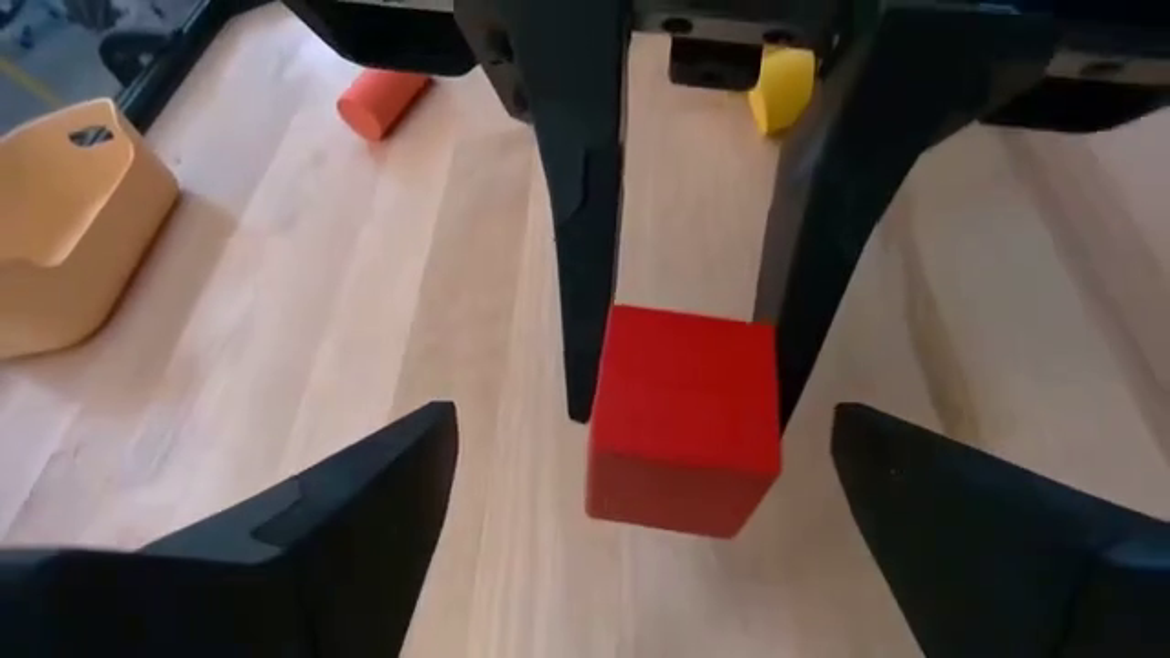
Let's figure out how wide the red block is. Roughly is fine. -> Approximately 29 mm.
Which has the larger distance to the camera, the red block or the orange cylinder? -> the orange cylinder
